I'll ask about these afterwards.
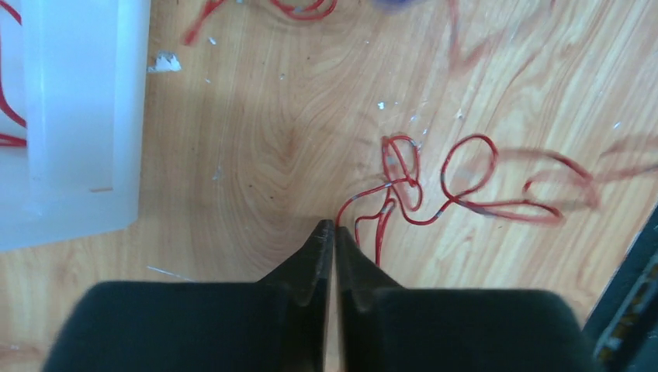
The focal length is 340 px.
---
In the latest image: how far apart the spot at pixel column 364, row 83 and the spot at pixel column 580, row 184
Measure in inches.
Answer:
about 4.3 inches
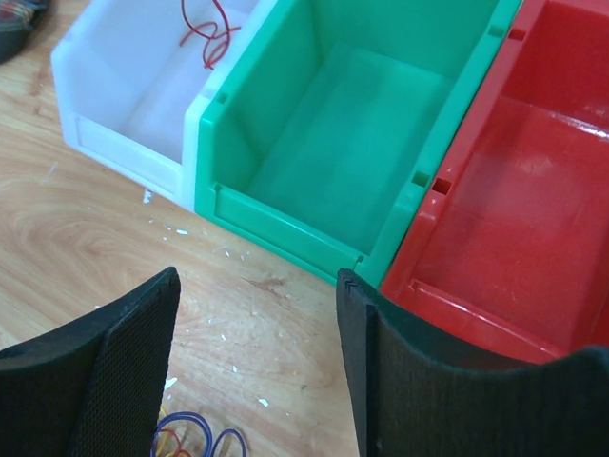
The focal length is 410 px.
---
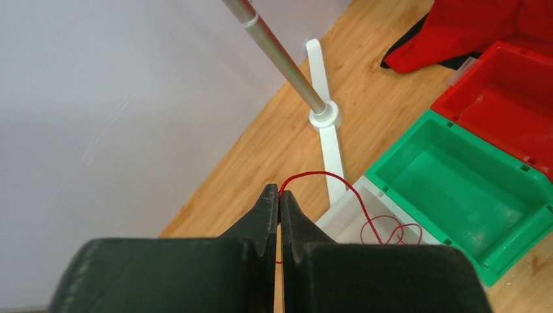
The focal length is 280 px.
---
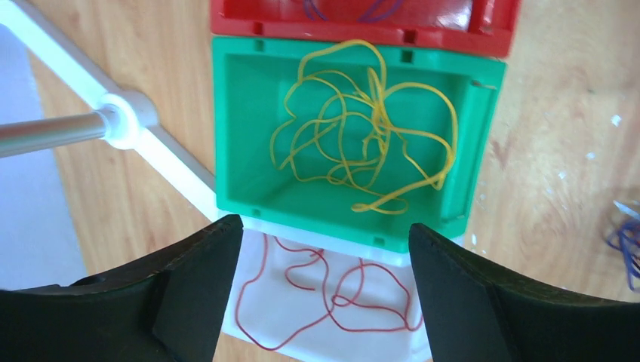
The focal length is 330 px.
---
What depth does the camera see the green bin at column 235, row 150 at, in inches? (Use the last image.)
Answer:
about 9.3 inches
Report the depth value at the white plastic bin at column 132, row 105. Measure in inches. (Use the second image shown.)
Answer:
about 12.4 inches
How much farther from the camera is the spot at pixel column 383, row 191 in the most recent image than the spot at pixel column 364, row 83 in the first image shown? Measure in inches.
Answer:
5.7 inches
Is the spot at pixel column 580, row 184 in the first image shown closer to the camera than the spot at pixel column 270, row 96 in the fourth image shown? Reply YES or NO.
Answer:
YES
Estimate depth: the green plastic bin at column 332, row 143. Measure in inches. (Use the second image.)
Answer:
about 11.3 inches
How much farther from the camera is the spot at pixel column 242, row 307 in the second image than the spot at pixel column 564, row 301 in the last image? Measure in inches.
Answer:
8.0 inches
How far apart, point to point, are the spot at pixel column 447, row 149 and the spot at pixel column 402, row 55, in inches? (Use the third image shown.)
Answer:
about 7.0 inches
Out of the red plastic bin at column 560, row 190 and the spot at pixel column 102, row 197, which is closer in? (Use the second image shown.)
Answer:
the red plastic bin at column 560, row 190
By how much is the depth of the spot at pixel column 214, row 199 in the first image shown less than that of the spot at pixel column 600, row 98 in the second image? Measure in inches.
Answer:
3.9 inches
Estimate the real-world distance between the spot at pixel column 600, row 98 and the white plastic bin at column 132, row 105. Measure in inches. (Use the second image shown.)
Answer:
about 12.4 inches
